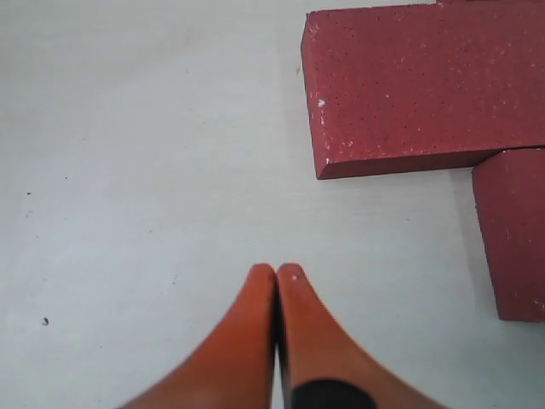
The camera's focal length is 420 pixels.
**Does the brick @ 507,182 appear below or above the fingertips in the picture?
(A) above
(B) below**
A

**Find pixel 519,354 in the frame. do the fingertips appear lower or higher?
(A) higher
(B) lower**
A

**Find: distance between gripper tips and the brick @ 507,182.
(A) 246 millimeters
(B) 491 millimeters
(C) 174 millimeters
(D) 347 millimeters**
A

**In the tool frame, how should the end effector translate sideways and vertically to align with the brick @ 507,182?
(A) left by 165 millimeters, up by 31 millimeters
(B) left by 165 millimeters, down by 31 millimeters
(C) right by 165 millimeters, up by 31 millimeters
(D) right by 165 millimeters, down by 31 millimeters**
D

